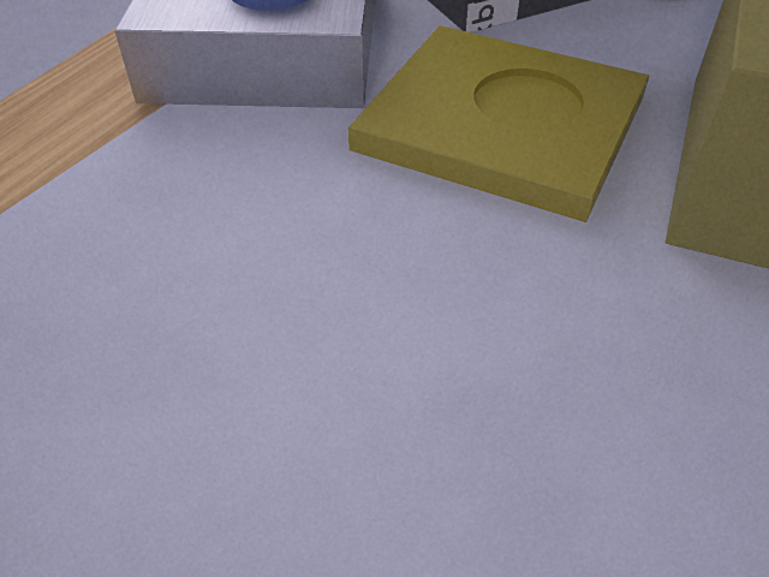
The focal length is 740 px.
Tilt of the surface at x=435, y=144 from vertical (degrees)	89
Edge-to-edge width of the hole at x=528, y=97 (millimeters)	40
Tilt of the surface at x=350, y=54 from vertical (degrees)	0
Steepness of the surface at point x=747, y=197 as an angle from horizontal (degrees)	90
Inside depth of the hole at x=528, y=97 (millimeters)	3
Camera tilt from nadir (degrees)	42
